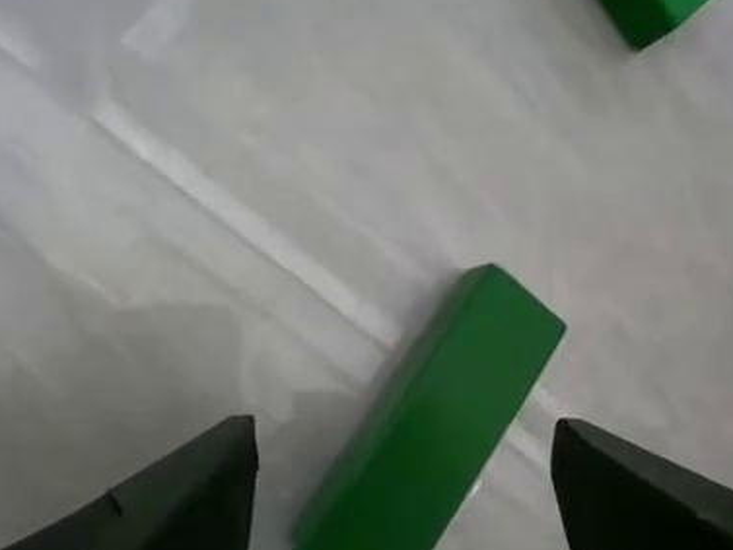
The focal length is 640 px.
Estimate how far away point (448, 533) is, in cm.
14.7
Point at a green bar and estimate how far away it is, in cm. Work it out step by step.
Position in the image: (432, 465)
Edges: (378, 399), (482, 466)
Size in pixels = sqrt((482 - 378)**2 + (466 - 399)**2) = 124 px
Physical size ~ 2.7 cm
Distance = focal length * physical size / size in pixels = 640 * 2.7 / 124 = 13.9 cm
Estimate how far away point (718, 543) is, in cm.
6.9
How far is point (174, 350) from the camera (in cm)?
13.4
